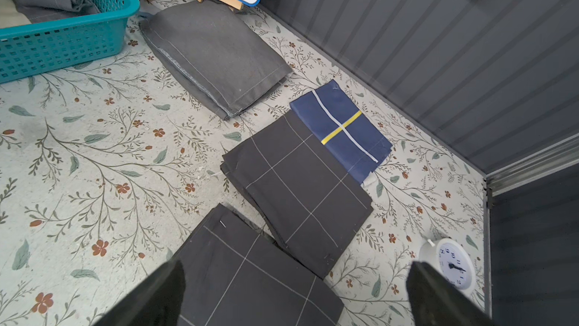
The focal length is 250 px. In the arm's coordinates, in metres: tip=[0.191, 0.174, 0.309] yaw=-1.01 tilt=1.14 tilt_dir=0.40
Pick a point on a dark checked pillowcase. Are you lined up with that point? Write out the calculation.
Dark checked pillowcase: pixel (313, 204)
Where the gripper would land if it went straight down: (222, 314)
Error right in the picture ≈ 0.121 m
Error up in the picture ≈ 0.148 m
Picture right, in the arm's axes = (cos(yaw), sin(yaw)) = (cos(-1.01), sin(-1.01)) = (0.532, -0.847)
Picture up, in the arm's axes = (-sin(yaw), cos(yaw)) = (0.847, 0.532)
Move = error right × picture right + error up × picture up = 0.121 × (0.532, -0.847) + 0.148 × (0.847, 0.532) = (0.190, -0.024) m
New position = tip + move = (0.191, 0.174) + (0.190, -0.024) = (0.381, 0.150) m
Length of the move = √(0.190² + (-0.024)²) = 0.192 m
Lined up (within 0.02 m)? 0.192 ≥ 0.02, so no
